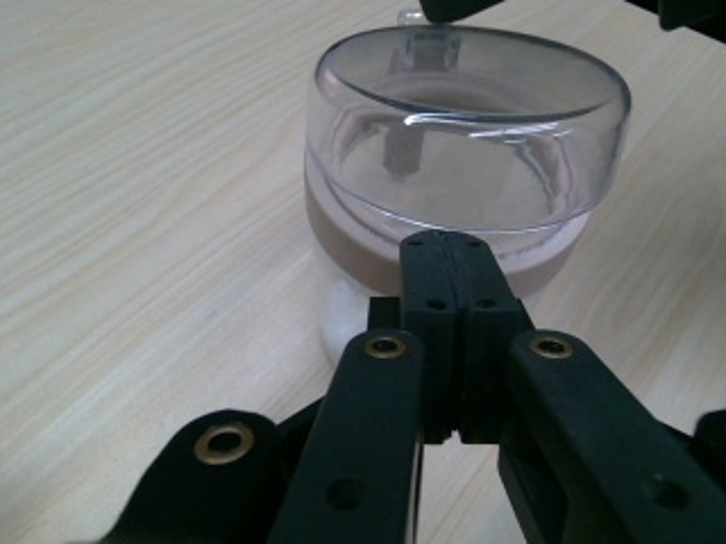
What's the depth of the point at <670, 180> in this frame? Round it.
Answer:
Roughly 10 in from the viewpoint.
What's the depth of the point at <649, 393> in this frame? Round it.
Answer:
Roughly 8 in from the viewpoint.
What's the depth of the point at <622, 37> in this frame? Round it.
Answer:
Roughly 14 in from the viewpoint.
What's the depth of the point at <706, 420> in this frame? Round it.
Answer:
Roughly 2 in from the viewpoint.
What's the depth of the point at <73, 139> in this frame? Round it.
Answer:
Roughly 10 in from the viewpoint.
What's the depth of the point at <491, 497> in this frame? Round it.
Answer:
Roughly 7 in from the viewpoint.
